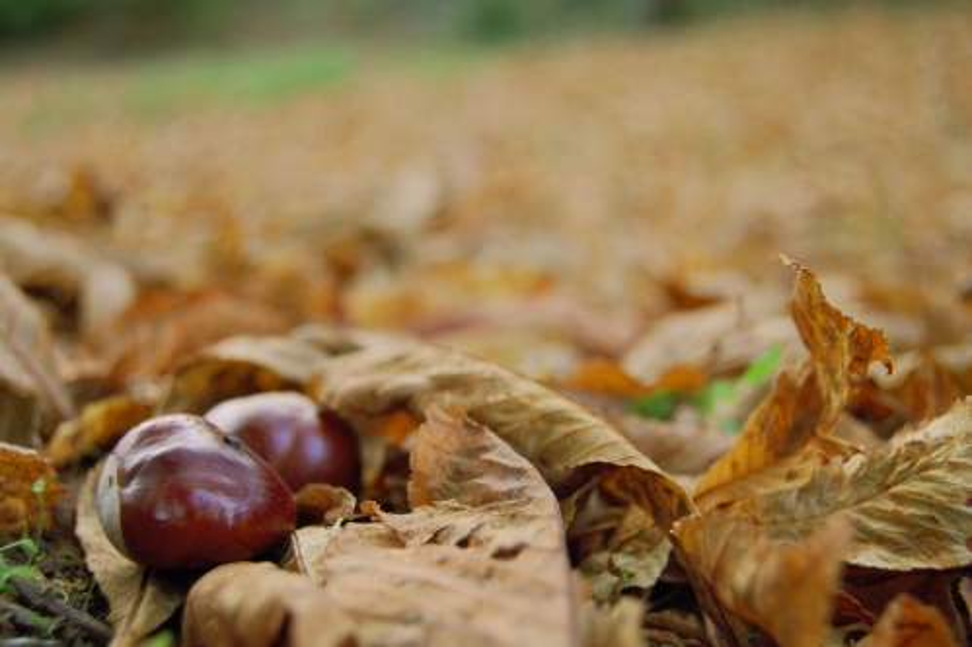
In this image, which is closer: the spot at (147, 505) or the tan leaf at (507, 416)?
A) the spot at (147, 505)
B) the tan leaf at (507, 416)
A
Estimate the distance from the camera to the chestnut at (189, 495).
A) 142 millimetres
B) 225 millimetres
C) 560 millimetres
D) 355 millimetres
B
Checking: how far is the spot at (612, 394) from my camera right now?
A) 339 millimetres
B) 215 millimetres
A
